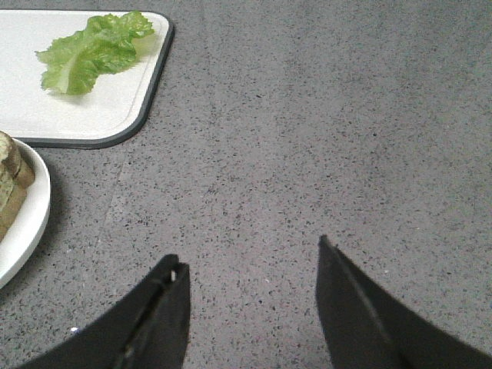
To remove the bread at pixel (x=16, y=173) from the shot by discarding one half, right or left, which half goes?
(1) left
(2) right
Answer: (1) left
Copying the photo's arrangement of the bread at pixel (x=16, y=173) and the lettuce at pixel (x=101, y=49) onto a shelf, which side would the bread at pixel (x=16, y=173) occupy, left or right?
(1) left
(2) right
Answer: (1) left
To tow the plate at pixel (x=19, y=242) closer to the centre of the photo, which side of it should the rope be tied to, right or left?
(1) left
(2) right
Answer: (2) right
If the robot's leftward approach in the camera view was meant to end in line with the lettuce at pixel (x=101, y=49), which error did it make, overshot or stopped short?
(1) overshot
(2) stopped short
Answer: (2) stopped short
